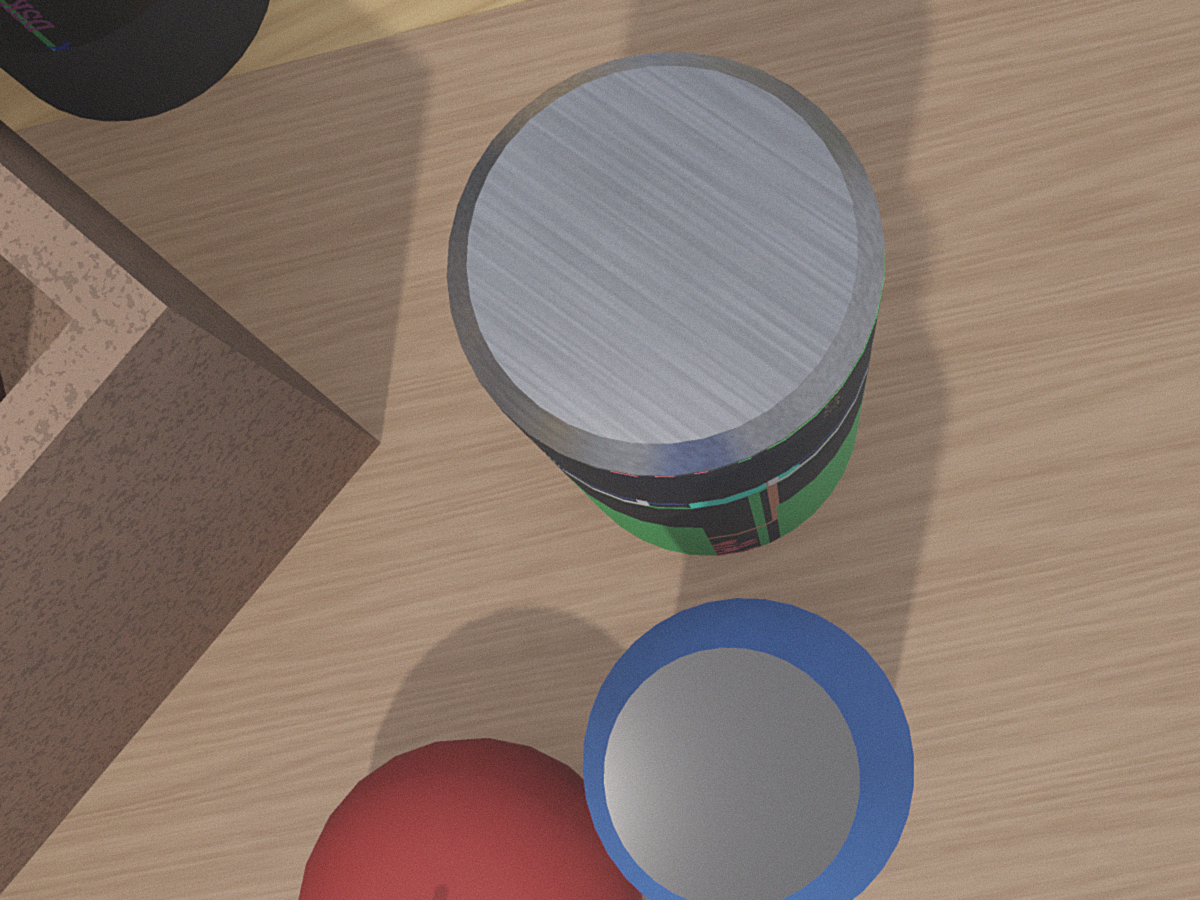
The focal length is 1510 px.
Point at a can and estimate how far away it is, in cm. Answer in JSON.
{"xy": [675, 294], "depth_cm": 22.0}
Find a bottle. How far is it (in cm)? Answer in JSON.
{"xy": [748, 758], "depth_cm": 17.7}
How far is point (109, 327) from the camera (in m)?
0.234
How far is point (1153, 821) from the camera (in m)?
0.314
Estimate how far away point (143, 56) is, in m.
0.347
